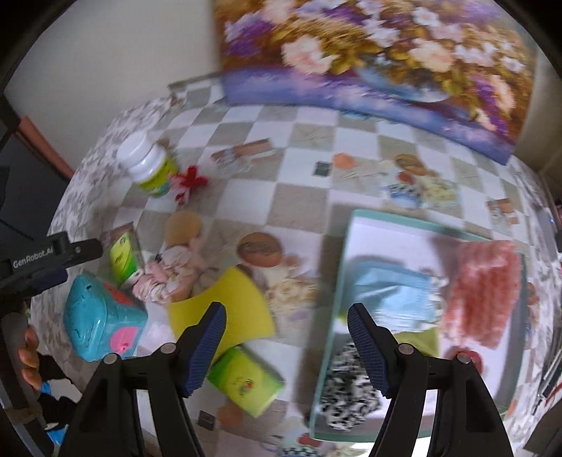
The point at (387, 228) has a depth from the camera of 22 cm.
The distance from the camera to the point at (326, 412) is 15 cm.
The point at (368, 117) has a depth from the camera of 29 cm.
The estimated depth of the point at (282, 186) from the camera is 26 cm.
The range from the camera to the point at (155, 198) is 28 cm.
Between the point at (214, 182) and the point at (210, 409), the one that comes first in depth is the point at (210, 409).
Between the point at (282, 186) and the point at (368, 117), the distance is 20 cm.
